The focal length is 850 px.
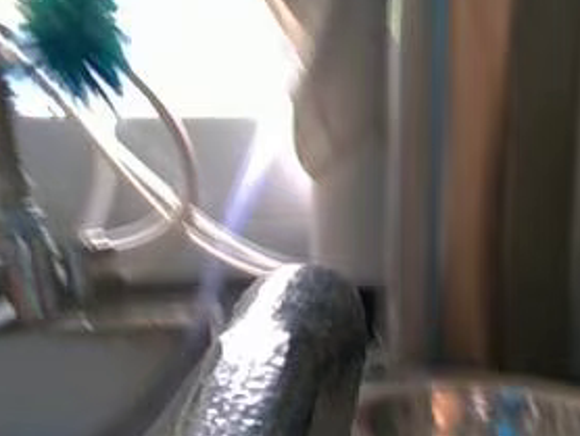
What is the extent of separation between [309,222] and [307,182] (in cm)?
2.6

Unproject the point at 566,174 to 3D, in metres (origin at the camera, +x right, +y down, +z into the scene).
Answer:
(0.135, -0.022, 0.389)

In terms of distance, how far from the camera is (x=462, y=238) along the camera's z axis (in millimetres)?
391

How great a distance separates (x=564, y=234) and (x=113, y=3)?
0.253m

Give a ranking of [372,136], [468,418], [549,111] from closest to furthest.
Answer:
[468,418]
[549,111]
[372,136]

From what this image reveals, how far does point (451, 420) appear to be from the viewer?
0.908 feet

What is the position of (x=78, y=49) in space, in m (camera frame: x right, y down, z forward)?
(-0.103, -0.083, 0.427)

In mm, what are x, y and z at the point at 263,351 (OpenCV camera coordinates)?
(-2, 12, 71)

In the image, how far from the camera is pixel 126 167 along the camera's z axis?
21.53 inches

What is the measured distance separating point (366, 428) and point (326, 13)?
0.274 metres

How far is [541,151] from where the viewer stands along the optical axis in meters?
0.386

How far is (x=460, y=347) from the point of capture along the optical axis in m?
0.398

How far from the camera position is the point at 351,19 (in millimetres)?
471

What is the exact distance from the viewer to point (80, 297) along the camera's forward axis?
421 millimetres

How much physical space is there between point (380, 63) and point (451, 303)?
0.152 m

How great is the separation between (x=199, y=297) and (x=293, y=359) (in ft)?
1.655

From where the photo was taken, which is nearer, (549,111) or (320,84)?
(549,111)

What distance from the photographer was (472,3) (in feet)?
1.250

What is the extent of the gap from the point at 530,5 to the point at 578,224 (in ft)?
0.354

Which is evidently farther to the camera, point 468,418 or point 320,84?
point 320,84

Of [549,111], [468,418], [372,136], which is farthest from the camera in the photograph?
[372,136]

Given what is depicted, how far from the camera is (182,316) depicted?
0.574 m
